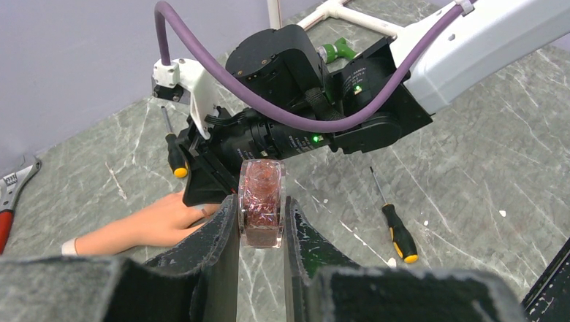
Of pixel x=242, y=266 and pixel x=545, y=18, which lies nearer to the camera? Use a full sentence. Of the two, pixel x=242, y=266 and pixel x=545, y=18, the one nearest the camera is pixel x=545, y=18.
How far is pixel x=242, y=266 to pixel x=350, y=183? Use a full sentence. The distance separating pixel x=242, y=266 and pixel x=350, y=183 is roughly 20 centimeters.
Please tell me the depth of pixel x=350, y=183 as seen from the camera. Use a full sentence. The picture puts pixel x=350, y=183 at a depth of 49 centimeters.
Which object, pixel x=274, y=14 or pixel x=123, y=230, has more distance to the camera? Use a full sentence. Between pixel x=274, y=14 and pixel x=123, y=230, the object deeper in the scene is pixel x=274, y=14.
